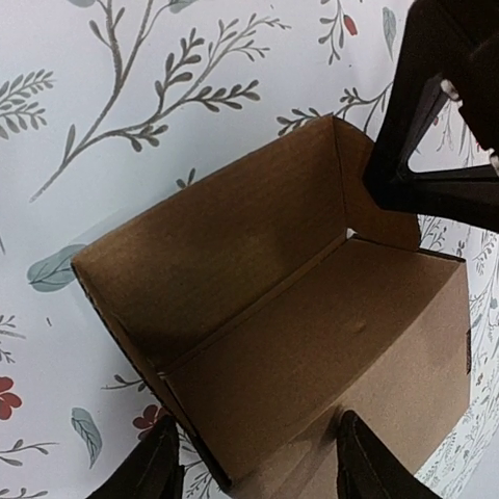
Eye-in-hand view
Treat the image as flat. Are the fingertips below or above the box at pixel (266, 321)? below
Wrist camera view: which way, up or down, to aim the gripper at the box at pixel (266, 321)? up
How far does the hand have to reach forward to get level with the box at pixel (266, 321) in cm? 4.1
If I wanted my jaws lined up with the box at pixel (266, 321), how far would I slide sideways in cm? 0.4 right
